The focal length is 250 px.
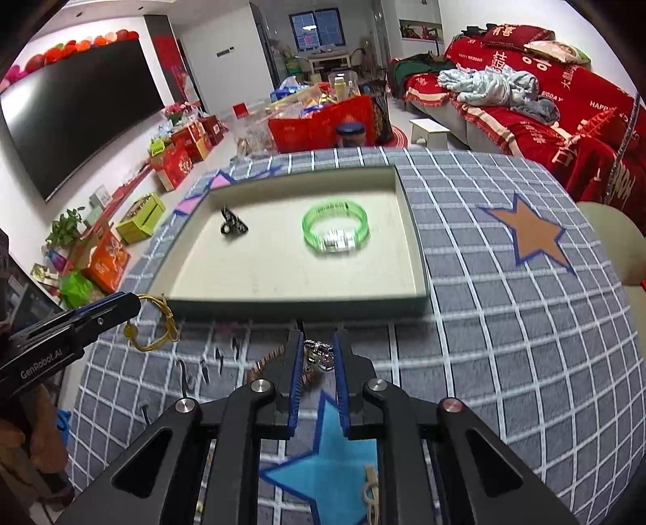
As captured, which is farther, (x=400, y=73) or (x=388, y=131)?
(x=400, y=73)

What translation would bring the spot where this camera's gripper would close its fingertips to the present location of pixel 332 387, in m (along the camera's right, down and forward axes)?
(0.011, 0.049, 0.050)

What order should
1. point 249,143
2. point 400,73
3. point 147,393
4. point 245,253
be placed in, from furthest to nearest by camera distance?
point 400,73
point 249,143
point 245,253
point 147,393

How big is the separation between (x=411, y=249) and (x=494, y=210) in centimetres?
15.8

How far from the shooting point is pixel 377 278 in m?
0.232

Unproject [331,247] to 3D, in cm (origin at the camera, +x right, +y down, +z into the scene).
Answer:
(1.6, -3.0, 26.1)

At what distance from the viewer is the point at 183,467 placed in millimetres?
41

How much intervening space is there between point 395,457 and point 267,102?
1.098 meters

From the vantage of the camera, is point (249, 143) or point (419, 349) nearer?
point (419, 349)

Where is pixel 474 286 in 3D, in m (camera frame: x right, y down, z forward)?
(0.152, 0.010, 0.205)

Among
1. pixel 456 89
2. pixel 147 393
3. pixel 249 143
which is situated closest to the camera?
pixel 147 393

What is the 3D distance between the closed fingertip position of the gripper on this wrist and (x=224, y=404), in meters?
0.069

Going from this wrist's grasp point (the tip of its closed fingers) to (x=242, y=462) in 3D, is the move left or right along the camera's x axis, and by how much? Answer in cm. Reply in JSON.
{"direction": "left", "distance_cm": 1.8}

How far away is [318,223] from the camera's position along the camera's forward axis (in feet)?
0.967

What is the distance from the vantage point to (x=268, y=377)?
81 mm

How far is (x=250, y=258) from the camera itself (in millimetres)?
279

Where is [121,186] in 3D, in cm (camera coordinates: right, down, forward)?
(-170.8, -78.3, 157.4)

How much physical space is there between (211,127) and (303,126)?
2.381 meters

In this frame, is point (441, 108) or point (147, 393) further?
point (441, 108)

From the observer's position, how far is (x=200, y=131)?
2104 millimetres

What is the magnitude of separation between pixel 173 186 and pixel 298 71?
466.6 cm

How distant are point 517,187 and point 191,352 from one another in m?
0.507

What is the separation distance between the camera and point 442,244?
0.245 metres

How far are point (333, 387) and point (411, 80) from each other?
257.3 cm

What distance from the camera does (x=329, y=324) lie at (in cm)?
21.4

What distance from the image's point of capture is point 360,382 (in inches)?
3.05

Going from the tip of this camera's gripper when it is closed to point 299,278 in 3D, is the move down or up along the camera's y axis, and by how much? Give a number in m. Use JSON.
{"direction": "up", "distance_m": 0.034}
